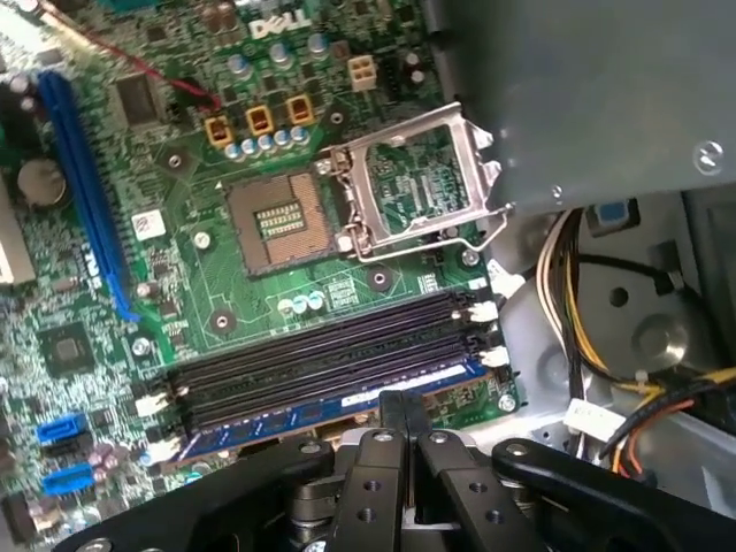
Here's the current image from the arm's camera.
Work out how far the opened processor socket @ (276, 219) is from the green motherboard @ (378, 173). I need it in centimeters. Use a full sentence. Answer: Going straight from the opened processor socket @ (276, 219) to the green motherboard @ (378, 173) covers 5 cm.
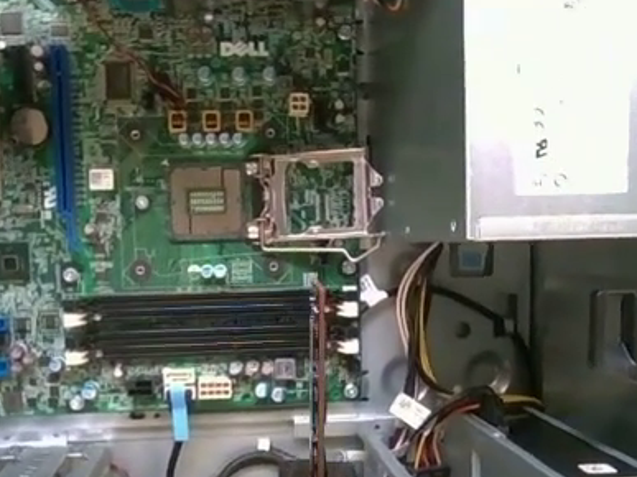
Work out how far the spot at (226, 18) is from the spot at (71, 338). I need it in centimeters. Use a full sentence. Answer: Going straight from the spot at (226, 18) to the spot at (71, 338) covers 20 cm.
